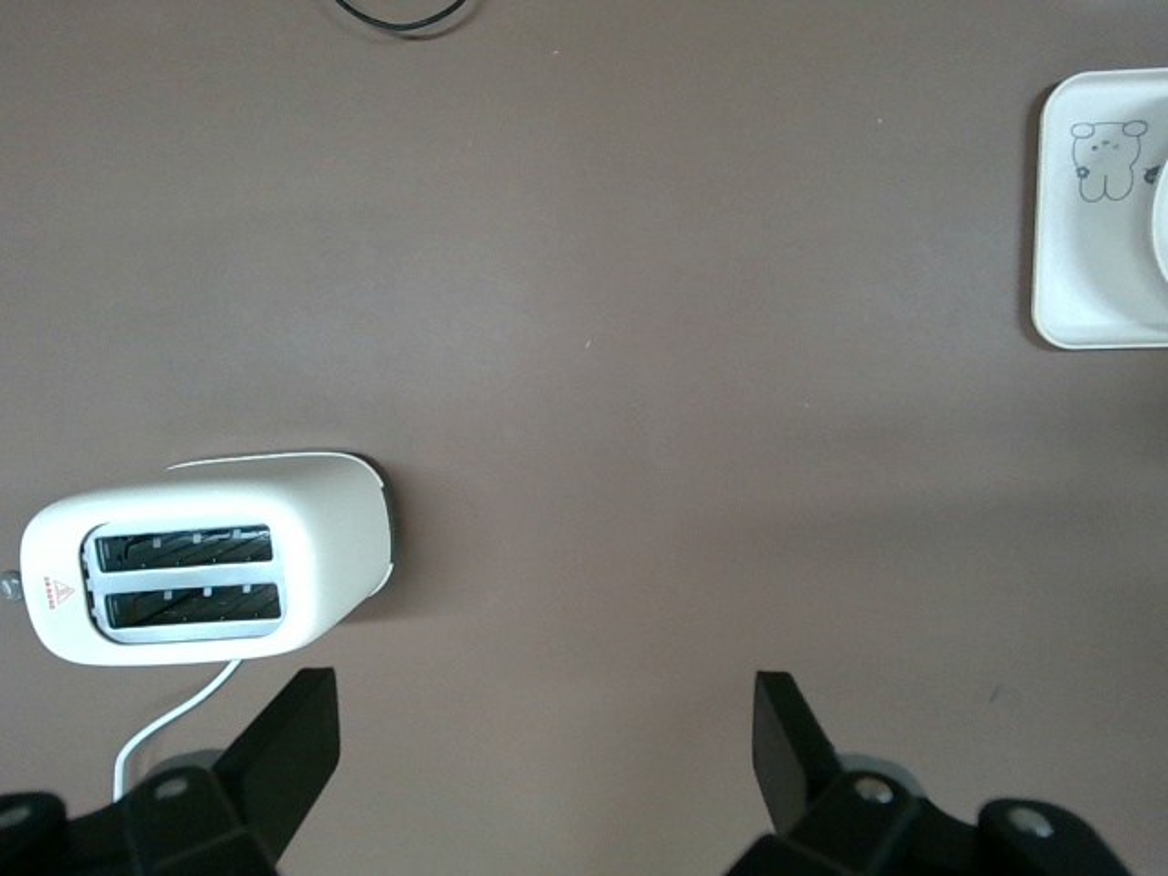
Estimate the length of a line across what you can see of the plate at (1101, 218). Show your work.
Physical span ≈ 22.2 cm
Opposite edges: (1100, 72), (1100, 347)
Span in pixels = 347 − 72 = 275 px
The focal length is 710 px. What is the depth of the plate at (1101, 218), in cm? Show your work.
Distance from the camera = focal length × physical span / span in pixels = 710 × 22.2 / 275 = 57.3 cm
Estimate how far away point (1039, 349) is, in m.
0.600
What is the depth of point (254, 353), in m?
0.633
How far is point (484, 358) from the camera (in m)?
0.624
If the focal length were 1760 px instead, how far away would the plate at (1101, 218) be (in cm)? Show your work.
Distance from the camera = focal length × physical span / span in pixels = 1760 × 22.2 / 275 = 142.1 cm
